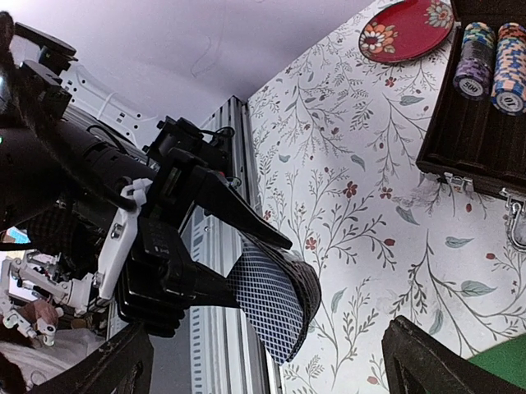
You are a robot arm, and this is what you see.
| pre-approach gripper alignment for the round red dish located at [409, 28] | right by 0.22 m, up by 0.17 m |
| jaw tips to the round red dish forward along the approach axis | 0.34 m |
